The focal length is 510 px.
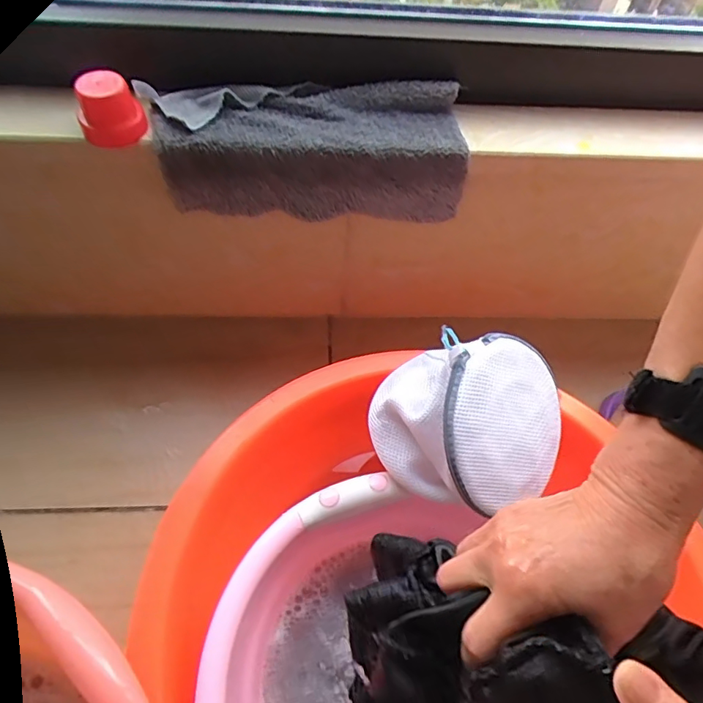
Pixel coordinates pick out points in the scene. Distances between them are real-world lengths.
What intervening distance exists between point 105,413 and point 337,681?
0.432m

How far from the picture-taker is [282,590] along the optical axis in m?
0.517

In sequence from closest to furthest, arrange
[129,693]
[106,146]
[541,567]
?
[541,567], [129,693], [106,146]

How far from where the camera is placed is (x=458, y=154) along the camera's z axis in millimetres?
519

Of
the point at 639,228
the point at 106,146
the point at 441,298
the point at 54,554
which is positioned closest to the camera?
the point at 106,146

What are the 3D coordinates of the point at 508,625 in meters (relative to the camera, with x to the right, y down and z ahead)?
(0.081, 0.142, 0.263)

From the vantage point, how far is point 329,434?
1.935 ft

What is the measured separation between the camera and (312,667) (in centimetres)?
49.2

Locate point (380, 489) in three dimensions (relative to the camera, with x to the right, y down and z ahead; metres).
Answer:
(0.028, 0.133, 0.490)

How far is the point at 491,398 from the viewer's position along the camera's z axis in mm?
452

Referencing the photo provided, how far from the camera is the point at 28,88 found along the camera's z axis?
533mm

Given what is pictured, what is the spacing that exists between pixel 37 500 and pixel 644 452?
642mm

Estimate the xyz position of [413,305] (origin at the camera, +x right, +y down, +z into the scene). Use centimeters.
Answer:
(9.2, -6.8, 75.8)

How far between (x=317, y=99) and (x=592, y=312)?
0.504 meters

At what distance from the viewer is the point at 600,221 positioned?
63.1 centimetres

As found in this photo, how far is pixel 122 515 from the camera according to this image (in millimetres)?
609

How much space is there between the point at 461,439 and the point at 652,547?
0.192 m

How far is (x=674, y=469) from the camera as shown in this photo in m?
0.251

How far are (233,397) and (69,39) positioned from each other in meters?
0.461

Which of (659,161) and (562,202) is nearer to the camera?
(659,161)

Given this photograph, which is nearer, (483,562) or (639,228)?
(483,562)

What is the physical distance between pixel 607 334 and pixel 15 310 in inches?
34.70

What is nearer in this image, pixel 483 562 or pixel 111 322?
pixel 483 562
